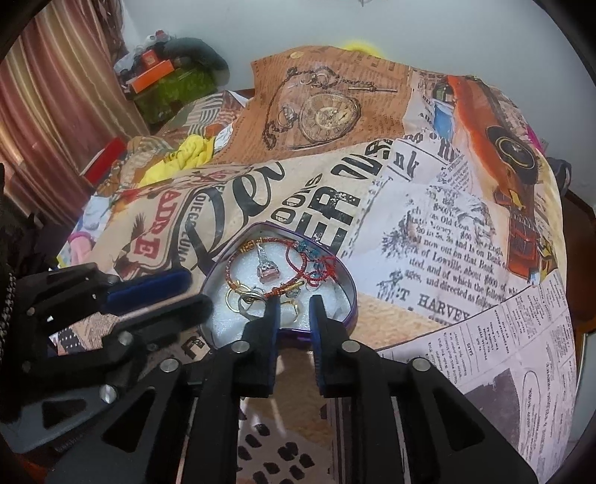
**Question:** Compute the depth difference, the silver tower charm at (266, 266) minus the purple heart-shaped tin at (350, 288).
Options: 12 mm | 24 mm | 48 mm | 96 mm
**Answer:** 24 mm

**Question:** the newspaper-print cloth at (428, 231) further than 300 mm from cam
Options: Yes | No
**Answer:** No

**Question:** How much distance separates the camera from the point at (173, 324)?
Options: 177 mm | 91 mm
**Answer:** 91 mm

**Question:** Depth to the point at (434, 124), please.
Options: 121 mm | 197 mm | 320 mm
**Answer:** 320 mm

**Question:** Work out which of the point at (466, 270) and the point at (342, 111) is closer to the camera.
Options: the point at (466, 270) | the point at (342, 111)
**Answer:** the point at (466, 270)

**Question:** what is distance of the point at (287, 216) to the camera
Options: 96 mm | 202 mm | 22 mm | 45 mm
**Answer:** 202 mm

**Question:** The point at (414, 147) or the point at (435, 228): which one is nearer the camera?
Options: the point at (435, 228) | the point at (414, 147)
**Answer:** the point at (435, 228)

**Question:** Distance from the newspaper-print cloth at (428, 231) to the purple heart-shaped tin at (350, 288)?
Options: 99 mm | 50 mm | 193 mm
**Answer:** 99 mm

